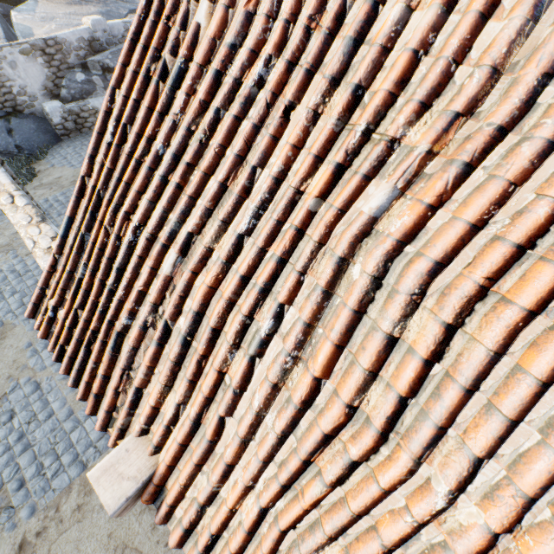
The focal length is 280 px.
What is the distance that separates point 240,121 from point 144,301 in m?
1.60

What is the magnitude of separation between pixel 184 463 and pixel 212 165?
7.26 ft

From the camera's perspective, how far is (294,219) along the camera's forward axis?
169cm

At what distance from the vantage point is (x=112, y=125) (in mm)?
2562

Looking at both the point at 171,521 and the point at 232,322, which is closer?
the point at 232,322

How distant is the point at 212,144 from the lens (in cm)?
206

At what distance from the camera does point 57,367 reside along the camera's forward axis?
227 inches

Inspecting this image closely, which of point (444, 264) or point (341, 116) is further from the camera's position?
point (341, 116)

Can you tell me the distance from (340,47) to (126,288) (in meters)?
2.33

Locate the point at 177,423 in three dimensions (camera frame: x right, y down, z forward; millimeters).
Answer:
(-770, 1140, 2152)

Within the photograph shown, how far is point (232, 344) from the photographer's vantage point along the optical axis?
1.86 metres

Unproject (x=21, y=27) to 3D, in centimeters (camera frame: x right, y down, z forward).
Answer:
(-1126, -1099, 1220)

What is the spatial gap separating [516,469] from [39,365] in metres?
7.60

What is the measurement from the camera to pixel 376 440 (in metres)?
1.43

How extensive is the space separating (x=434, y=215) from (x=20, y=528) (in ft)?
22.7

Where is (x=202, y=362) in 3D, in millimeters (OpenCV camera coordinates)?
(-541, 623, 2023)

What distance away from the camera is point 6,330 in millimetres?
6238

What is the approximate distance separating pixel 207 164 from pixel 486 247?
1.78m

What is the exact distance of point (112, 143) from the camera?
2.61 m

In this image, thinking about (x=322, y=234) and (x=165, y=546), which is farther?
(x=165, y=546)

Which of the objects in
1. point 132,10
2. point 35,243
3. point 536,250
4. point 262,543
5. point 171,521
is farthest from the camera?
point 132,10

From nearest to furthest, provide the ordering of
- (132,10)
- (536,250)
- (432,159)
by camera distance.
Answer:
(536,250) < (432,159) < (132,10)

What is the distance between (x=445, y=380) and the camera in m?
1.32
